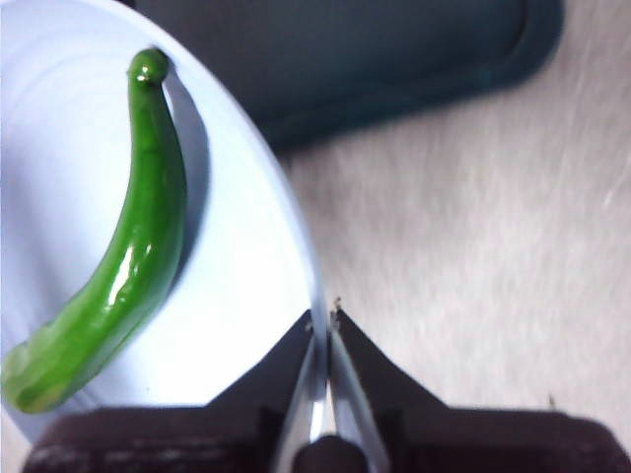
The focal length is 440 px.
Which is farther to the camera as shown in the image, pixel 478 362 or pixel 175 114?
pixel 478 362

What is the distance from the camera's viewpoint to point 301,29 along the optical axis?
221mm

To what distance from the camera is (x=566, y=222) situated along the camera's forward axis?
7.21 inches

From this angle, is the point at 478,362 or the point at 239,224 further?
the point at 478,362

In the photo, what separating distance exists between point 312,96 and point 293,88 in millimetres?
12

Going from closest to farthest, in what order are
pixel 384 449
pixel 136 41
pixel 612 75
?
pixel 384 449, pixel 136 41, pixel 612 75

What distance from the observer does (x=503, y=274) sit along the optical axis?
0.650ft

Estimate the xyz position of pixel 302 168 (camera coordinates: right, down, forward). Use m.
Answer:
(-0.011, -0.036, 0.238)

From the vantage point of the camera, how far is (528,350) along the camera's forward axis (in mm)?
198

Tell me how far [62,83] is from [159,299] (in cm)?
8.5

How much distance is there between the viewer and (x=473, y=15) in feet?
0.602

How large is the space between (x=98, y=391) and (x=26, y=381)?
0.090 ft

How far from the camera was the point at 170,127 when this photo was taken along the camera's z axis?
148 mm

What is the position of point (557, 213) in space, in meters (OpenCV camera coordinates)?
(0.096, -0.009, 0.184)

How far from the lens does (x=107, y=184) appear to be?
17.1 cm

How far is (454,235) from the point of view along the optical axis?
0.674 ft

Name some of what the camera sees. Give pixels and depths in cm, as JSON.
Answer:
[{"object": "pepper", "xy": [113, 256], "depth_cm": 15.7}, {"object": "blue plate", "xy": [60, 177], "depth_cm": 17.7}]

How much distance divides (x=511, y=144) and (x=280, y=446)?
16.0 centimetres
